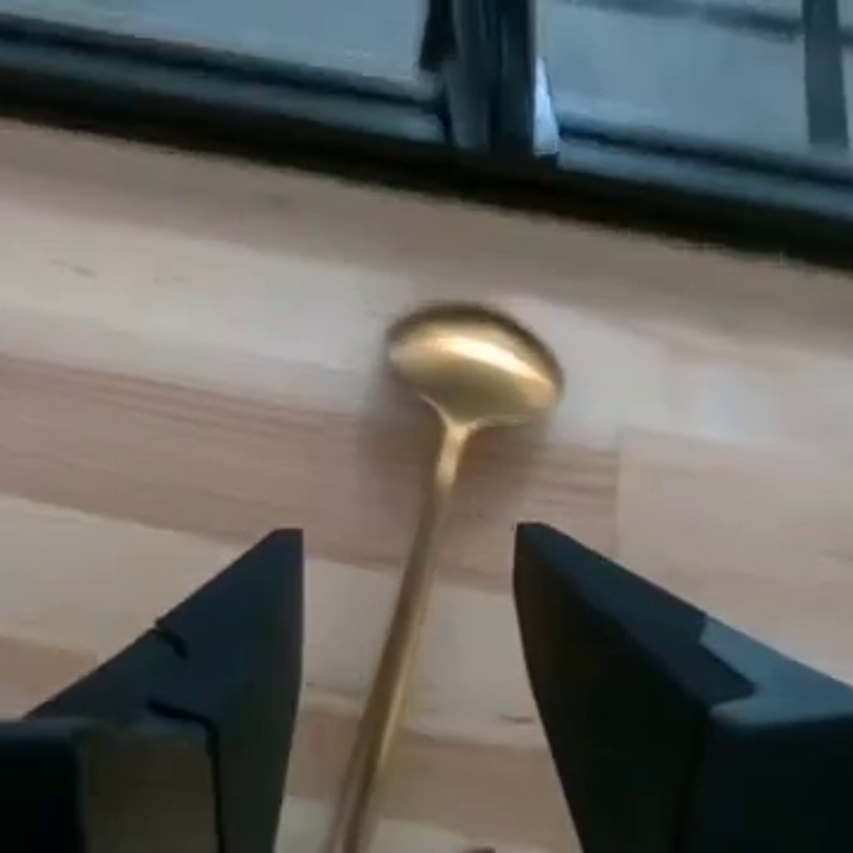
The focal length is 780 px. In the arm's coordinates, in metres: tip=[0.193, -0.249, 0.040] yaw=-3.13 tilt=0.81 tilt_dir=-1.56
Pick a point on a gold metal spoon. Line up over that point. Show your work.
Gold metal spoon: at (470, 358)
Where the gripper would land: (387, 638)
Gap right in the image ≈ 0.020 m
Gap up in the image ≈ 0.062 m
Image right, in the arm's axes = (cos(yaw), sin(yaw)) = (cos(-3.13), sin(-3.13)) = (-1.000, -0.012)
Image up, in the arm's axes = (-sin(yaw), cos(yaw)) = (0.012, -1.000)
Move = gap right · image right + gap up · image up = 0.020 · (-1.000, -0.012) + 0.062 · (0.012, -1.000) = (-0.019, -0.062) m
New position = tip + move = (0.193, -0.249) + (-0.019, -0.062) = (0.174, -0.311) m
Distance to move = √((-0.019)² + (-0.062)²) = 0.065 m
Lined up to begin with (within 0.02 m)? 0.065 ≥ 0.02, so no
